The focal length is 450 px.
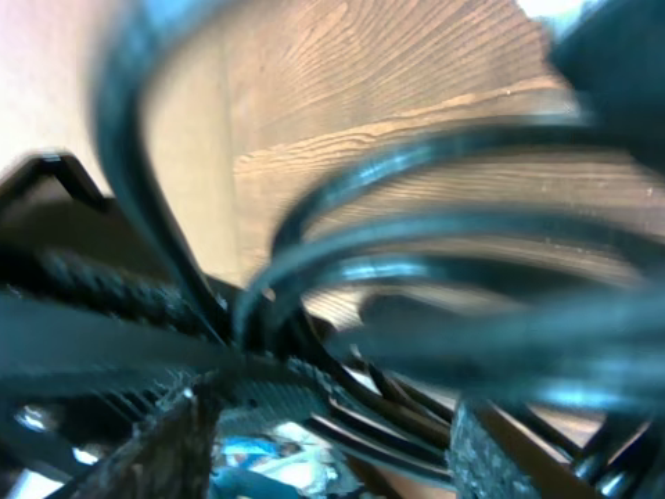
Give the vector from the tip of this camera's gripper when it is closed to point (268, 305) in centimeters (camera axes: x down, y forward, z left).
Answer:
(-2.2, 0.7, 1.6)

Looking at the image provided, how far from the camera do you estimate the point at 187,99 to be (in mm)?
831

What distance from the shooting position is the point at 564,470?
62 millimetres

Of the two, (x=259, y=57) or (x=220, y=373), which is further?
(x=259, y=57)

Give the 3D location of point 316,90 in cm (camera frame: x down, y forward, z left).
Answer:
(-18.2, 51.5, 1.8)

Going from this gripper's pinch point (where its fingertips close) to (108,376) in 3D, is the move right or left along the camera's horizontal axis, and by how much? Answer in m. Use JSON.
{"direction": "left", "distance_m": 0.044}

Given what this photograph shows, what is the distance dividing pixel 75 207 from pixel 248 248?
0.715 metres

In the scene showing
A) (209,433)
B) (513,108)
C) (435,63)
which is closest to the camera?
(209,433)

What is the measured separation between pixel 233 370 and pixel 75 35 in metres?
0.818

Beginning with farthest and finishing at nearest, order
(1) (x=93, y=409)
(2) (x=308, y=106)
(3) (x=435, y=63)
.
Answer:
(2) (x=308, y=106), (3) (x=435, y=63), (1) (x=93, y=409)

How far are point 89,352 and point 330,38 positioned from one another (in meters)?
0.458

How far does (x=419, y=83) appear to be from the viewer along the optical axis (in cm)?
35.4

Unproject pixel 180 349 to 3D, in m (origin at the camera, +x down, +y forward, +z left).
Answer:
(0.020, 0.091, 0.030)

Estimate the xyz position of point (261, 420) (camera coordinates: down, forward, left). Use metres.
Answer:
(0.040, 0.105, 0.017)

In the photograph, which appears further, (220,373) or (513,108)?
(513,108)

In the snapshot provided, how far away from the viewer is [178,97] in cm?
82.2

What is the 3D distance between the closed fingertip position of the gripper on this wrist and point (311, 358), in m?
0.014

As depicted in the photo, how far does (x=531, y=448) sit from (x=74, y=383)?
0.082 metres

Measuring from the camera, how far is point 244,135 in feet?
2.555

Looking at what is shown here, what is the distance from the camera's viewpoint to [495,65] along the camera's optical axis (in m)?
0.285

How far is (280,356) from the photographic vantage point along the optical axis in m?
0.101

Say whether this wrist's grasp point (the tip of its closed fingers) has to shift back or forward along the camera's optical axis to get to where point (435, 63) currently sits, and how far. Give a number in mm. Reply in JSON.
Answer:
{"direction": "forward", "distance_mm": 240}

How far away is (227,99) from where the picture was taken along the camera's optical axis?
0.844 metres

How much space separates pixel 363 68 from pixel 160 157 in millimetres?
527

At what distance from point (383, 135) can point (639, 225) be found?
0.771ft

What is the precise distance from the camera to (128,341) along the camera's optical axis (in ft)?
0.290
